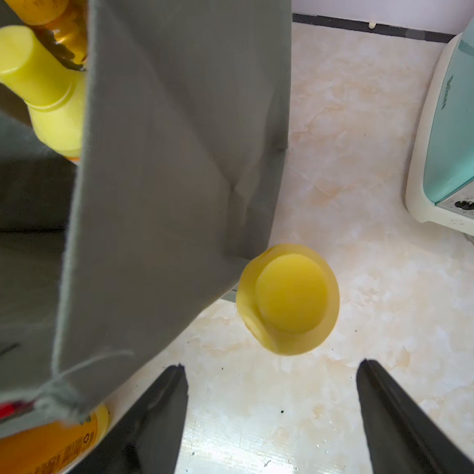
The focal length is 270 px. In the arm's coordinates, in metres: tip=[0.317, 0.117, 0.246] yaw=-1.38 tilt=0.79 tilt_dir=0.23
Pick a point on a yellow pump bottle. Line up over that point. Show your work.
Yellow pump bottle: pixel (14, 58)
Going straight down, the gripper lands at: (281, 340)
Error right in the image ≈ -0.130 m
Error up in the image ≈ 0.133 m
Image right, in the arm's axes = (cos(yaw), sin(yaw)) = (cos(-1.38), sin(-1.38)) = (0.190, -0.982)
Image up, in the arm's axes = (-sin(yaw), cos(yaw)) = (0.982, 0.190)
Move = error right × image right + error up × image up = -0.130 × (0.190, -0.982) + 0.133 × (0.982, 0.190) = (0.106, 0.153) m
Goal = tip + move = (0.317, 0.117) + (0.106, 0.153) = (0.423, 0.270) m
Length of the move = √(0.106² + 0.153²) = 0.186 m
Already lined up (within 0.02 m)? 0.186 ≥ 0.02, so no
